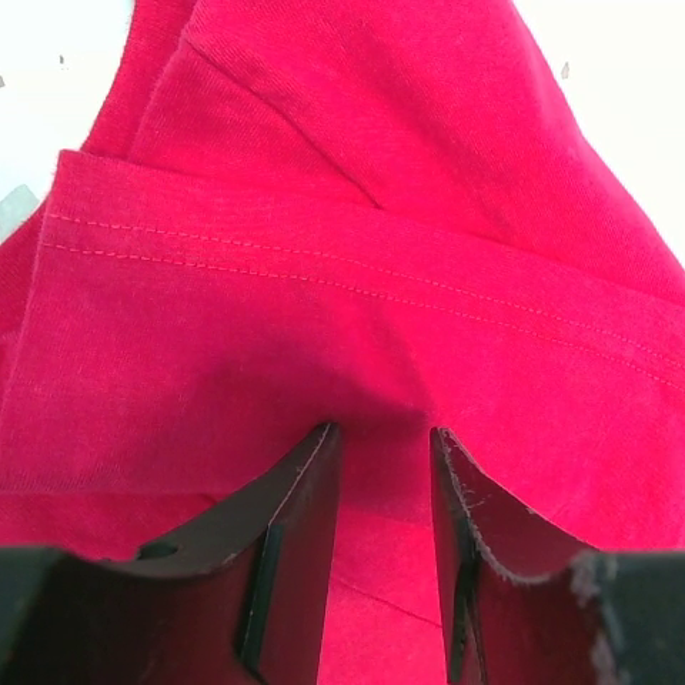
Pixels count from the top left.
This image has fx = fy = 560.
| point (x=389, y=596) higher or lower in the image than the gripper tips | lower |
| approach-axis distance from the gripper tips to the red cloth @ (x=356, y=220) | 4cm |
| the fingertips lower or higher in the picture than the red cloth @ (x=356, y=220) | lower |
